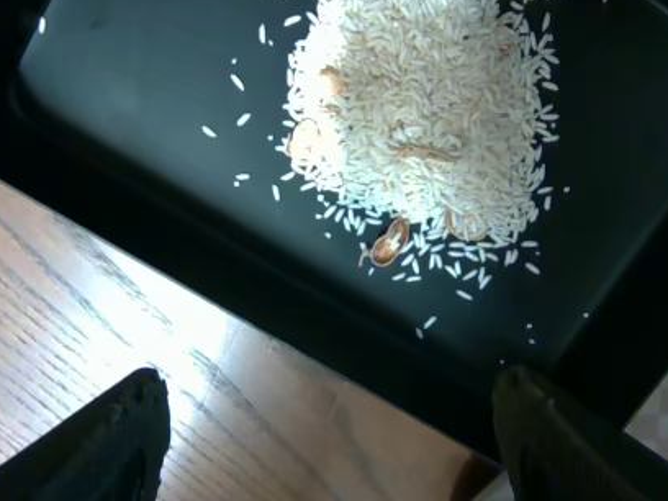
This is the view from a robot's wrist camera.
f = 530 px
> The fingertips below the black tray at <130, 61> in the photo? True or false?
True
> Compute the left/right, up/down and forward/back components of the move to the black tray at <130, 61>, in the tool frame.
7.5 centimetres left / 3.4 centimetres up / 13.3 centimetres forward
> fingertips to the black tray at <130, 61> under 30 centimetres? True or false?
True
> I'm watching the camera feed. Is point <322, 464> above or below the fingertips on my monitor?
Below
